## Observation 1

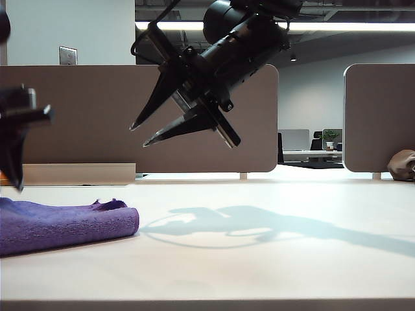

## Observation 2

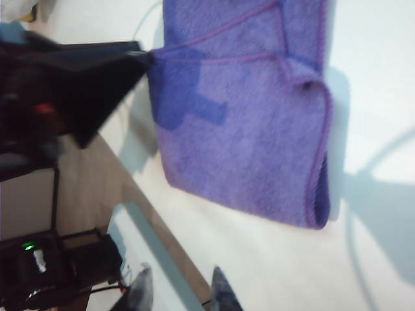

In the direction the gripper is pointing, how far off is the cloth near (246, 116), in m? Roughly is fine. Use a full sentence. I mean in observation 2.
Ignoring sideways offset, the cloth near (246, 116) is ahead of the fingertips along the tool axis by 0.13 meters.
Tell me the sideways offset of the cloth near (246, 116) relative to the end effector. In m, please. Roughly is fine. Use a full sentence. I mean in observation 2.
Lining my fingers up with the cloth near (246, 116) takes a sideways move of 0.03 meters right.
